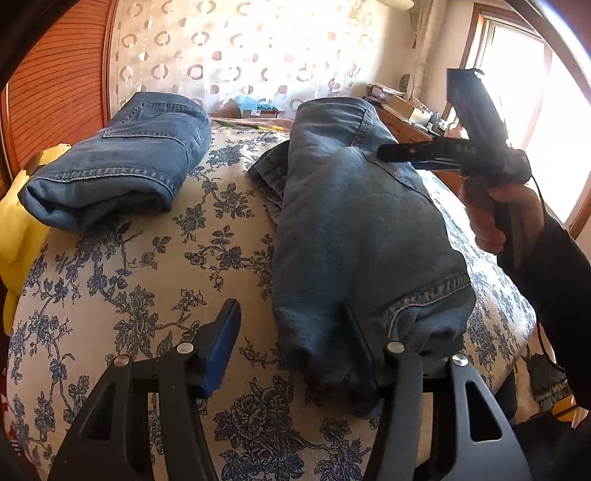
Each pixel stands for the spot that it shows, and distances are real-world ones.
Query: how far away is the spot at 255,393 from the spot at 255,199
Roughly is fine. Reply in plain English.
Result: The spot at 255,199 and the spot at 255,393 sit about 170 mm from each other.
Query: how far away is the spot at 420,360 from the spot at 315,442
Roughly is fine. Reply in plain English.
Result: The spot at 315,442 and the spot at 420,360 sit about 78 mm from each other.
Query: how far away is the spot at 259,395 from the spot at 238,218
Roughly is fine. Reply in plain English.
Result: The spot at 238,218 and the spot at 259,395 sit about 142 mm from each other.
Query: nearer the camera? the spot at 238,218 or the spot at 255,393
Reply in plain English.
Result: Depth-wise, of the spot at 238,218 and the spot at 255,393, the nearer is the spot at 255,393.
Query: How far away from the viewer does the spot at 315,442 sit? Roughly is fine. Reply in plain English.
Result: The spot at 315,442 is at a depth of 90 mm.
Query: Determine whether the spot at 255,199 is positioned farther from the camera than the spot at 420,360. (yes/no)
Result: Yes.
